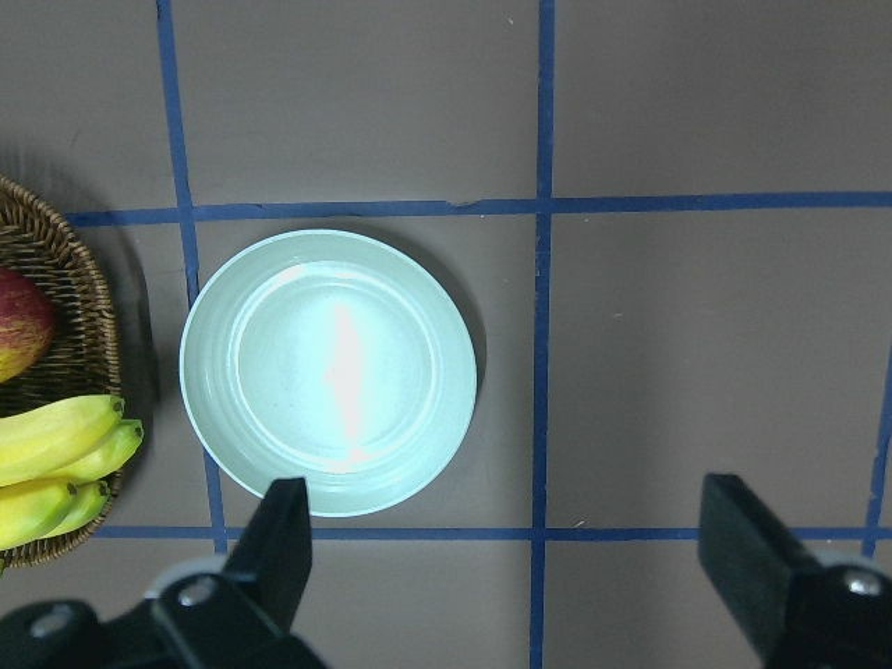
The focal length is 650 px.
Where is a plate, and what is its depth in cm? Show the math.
Position in the image: (329, 368)
Edges: (187, 323), (468, 419)
Span in the image = sqrt((468 - 187)**2 + (419 - 323)**2) = 297 px
True span ~ 19.7 cm
Depth = focal length * true span / span in the image = 650 * 19.7 / 297 = 43.1 cm
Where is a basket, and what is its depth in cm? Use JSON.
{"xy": [42, 247], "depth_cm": 43.9}
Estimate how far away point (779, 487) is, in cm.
46.6
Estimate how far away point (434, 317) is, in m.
0.433
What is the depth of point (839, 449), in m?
0.458
